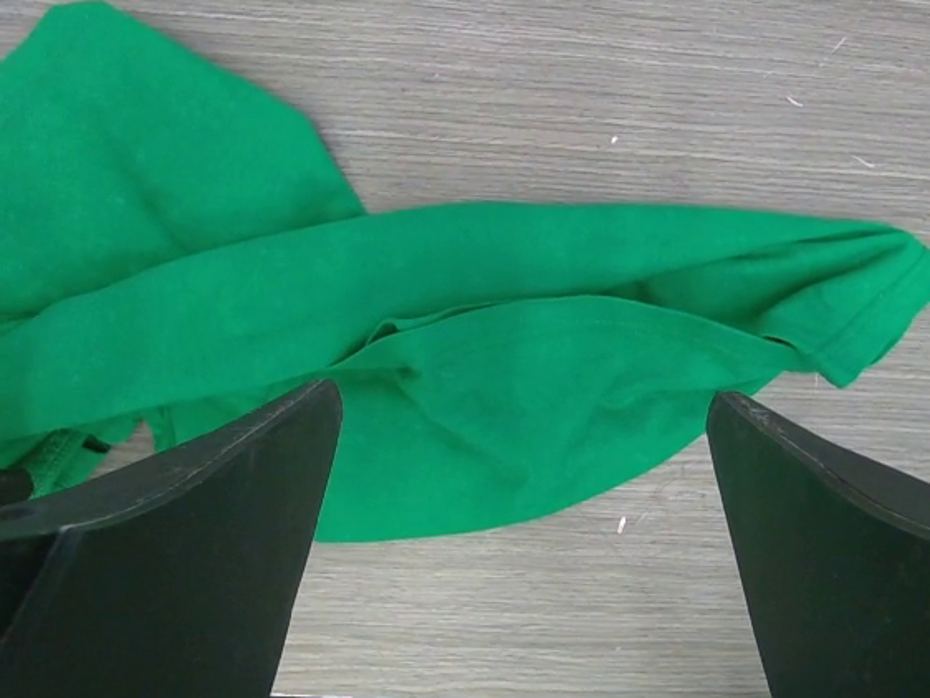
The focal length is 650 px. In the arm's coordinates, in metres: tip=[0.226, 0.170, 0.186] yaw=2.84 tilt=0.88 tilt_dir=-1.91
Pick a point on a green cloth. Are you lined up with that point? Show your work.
Green cloth: at (523, 354)
Going straight down, the gripper lands at: (512, 366)
Gap right in the image ≈ 0.005 m
Gap up in the image ≈ 0.006 m
Image right, in the arm's axes = (cos(yaw), sin(yaw)) = (cos(2.84), sin(2.84)) = (-0.955, 0.297)
Image up, in the arm's axes = (-sin(yaw), cos(yaw)) = (-0.297, -0.955)
Move = gap right · image right + gap up · image up = 0.005 · (-0.955, 0.297) + 0.006 · (-0.297, -0.955) = (-0.007, -0.004) m
Goal = tip + move = (0.226, 0.170) + (-0.007, -0.004) = (0.219, 0.166) m
Distance to move = √((-0.007)² + (-0.004)²) = 0.008 m
Lined up (within 0.02 m)? 0.008 < 0.02, so yes
